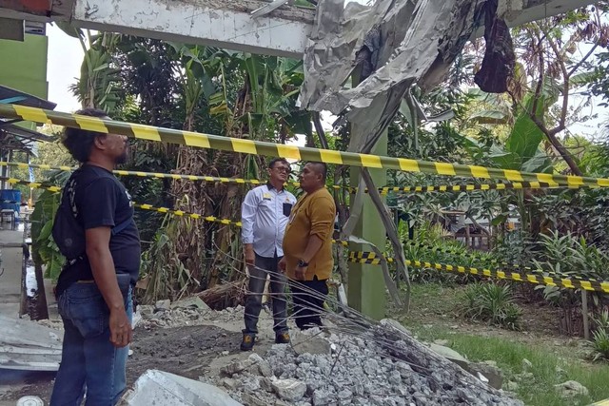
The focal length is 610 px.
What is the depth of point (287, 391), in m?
3.543
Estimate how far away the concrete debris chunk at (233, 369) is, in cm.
404.3
